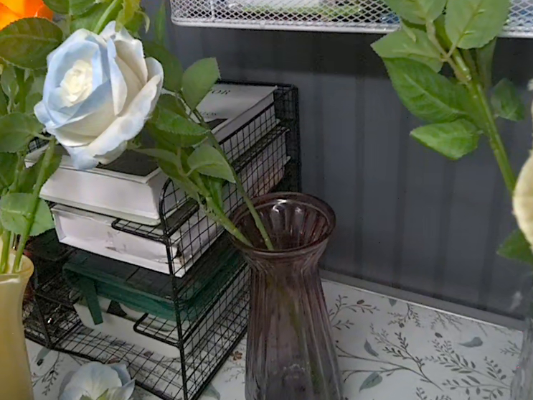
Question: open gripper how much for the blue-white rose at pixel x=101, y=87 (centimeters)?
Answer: 7.3 cm

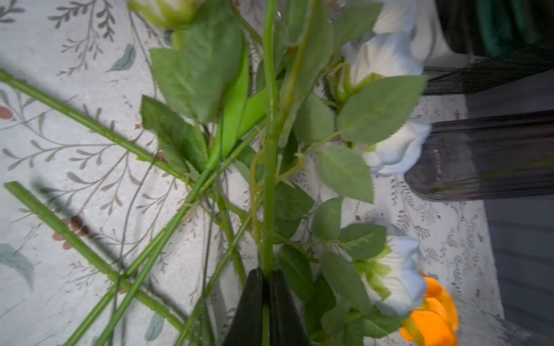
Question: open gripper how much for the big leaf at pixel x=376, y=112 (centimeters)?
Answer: 3.8 cm

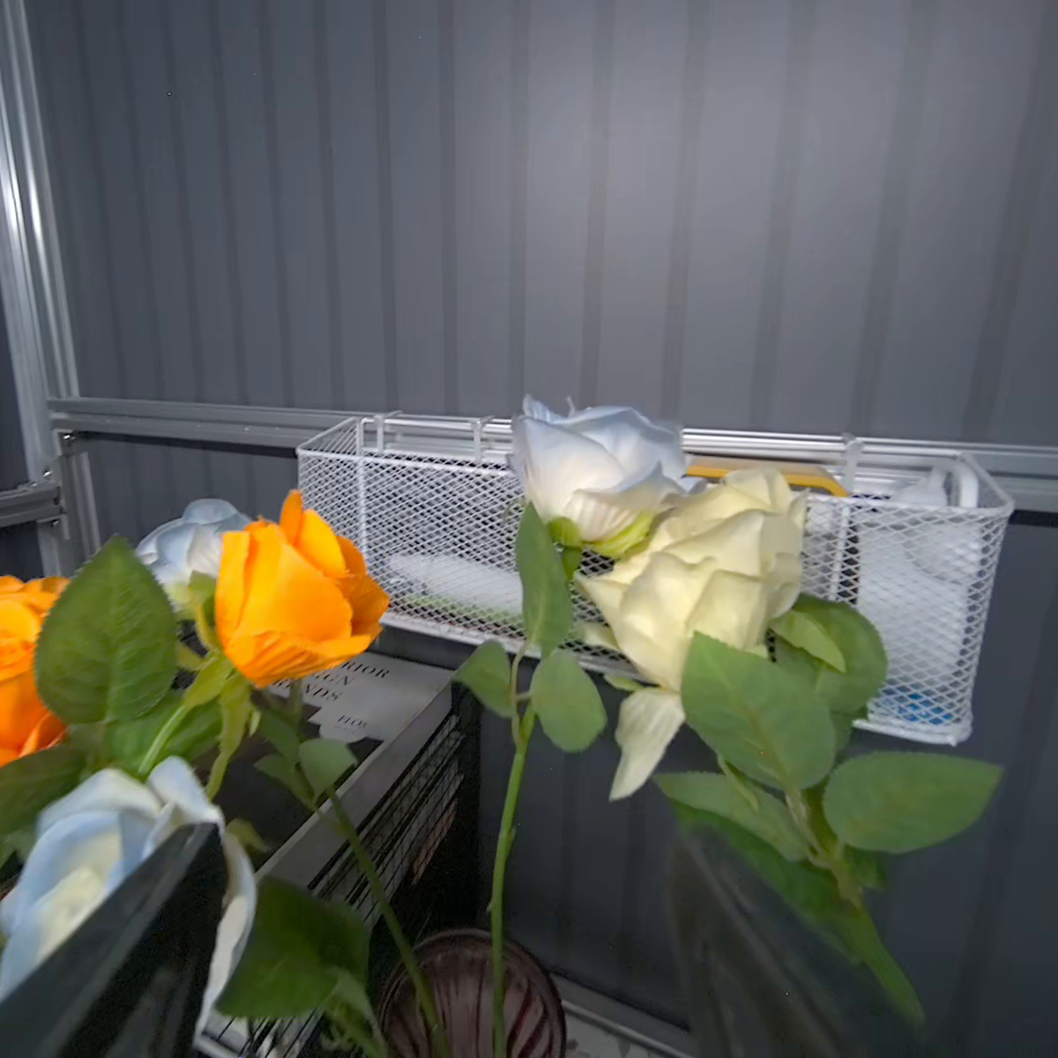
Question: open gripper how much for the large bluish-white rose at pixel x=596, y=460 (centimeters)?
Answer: 6.5 cm

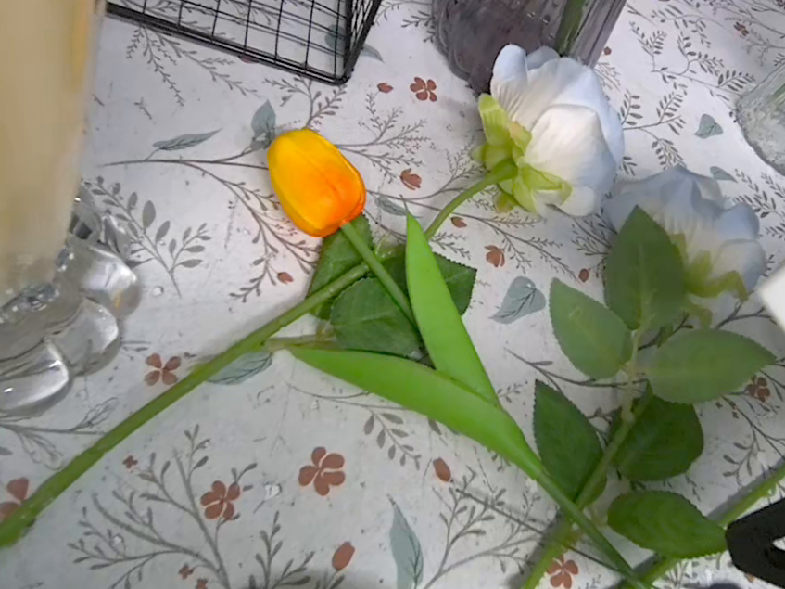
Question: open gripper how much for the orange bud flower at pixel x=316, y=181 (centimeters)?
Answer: 3.2 cm

